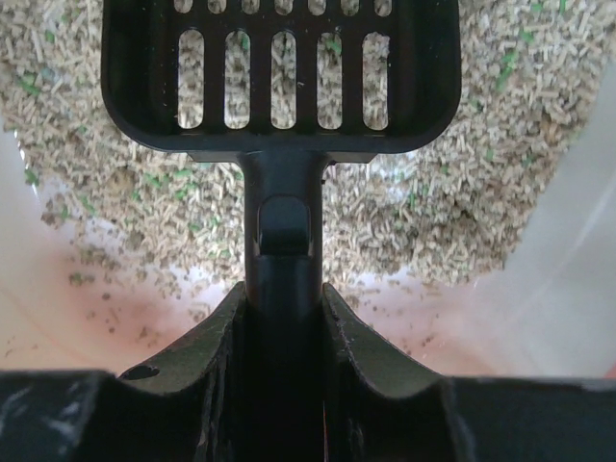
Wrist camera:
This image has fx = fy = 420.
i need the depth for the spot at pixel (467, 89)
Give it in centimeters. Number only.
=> 16.8
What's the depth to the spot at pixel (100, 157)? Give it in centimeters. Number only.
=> 18.3
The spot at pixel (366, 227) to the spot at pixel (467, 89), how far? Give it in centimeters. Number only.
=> 7.5
